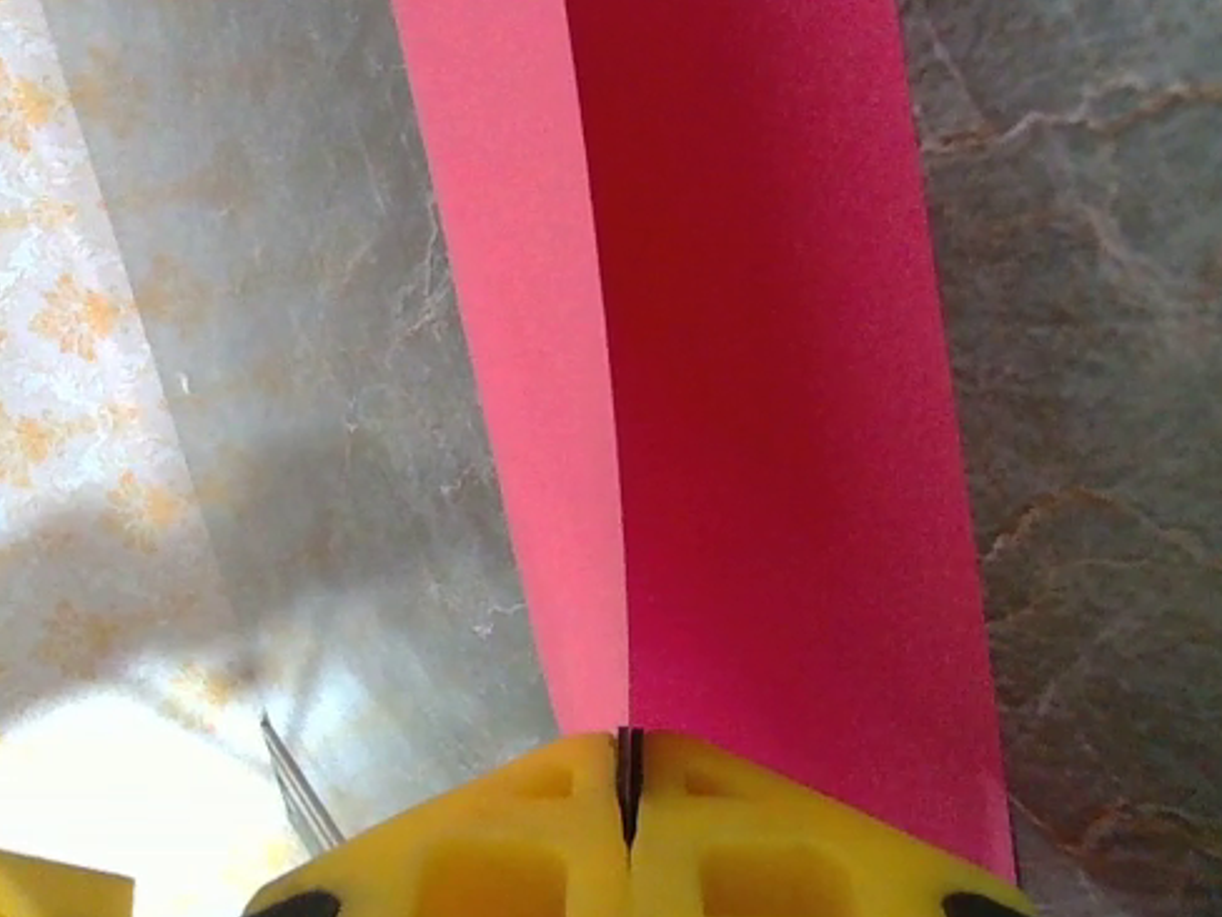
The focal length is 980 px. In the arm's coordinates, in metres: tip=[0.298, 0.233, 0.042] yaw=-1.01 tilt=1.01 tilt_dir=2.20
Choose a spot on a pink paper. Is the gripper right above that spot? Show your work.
Pink paper: pixel (682, 191)
Where the gripper would land: (754, 725)
Gap right in the image ≈ -0.019 m
Gap up in the image ≈ 0.050 m
Image right, in the arm's axes = (cos(yaw), sin(yaw)) = (cos(-1.01), sin(-1.01)) = (0.532, -0.847)
Image up, in the arm's axes = (-sin(yaw), cos(yaw)) = (0.847, 0.532)
Move = gap right × image right + gap up × image up = -0.019 × (0.532, -0.847) + 0.050 × (0.847, 0.532) = (0.032, 0.043) m
Target = tip + move = (0.298, 0.233) + (0.032, 0.043) = (0.330, 0.276) m
Distance to move = √(0.032² + 0.043²) = 0.054 m
Lined up (within 0.02 m)? 0.054 ≥ 0.02, so no
